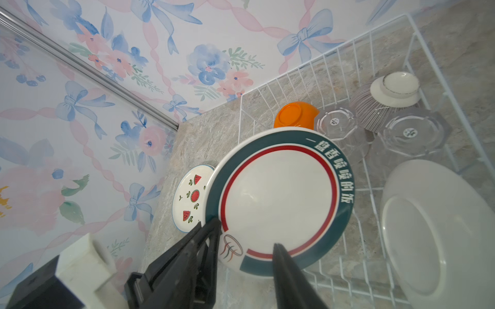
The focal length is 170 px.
**Question:** in the image, relative to the plain white plate located at x=437, y=217, is the orange bowl located at x=298, y=114 left or right?
**Answer:** Left.

**Question:** Would carrying the small pale ribbed bowl located at x=373, y=113 to the plain white plate located at x=437, y=217 move it farther from the camera or closer to the camera?
**Answer:** Closer.

**Question:** right or left: where does the small pale ribbed bowl located at x=373, y=113 have to go to get to the orange bowl located at x=298, y=114?
**Answer:** Left.

**Question:** Hey, the gripper's getting a bit close to the rack located at x=351, y=277 — which way should it scoot sideways to back off?
**Answer:** Left.

**Question:** In this photo, would you say the plain white plate located at x=437, y=217 is down or up from the small pale ribbed bowl located at x=373, y=113?
**Answer:** Down.

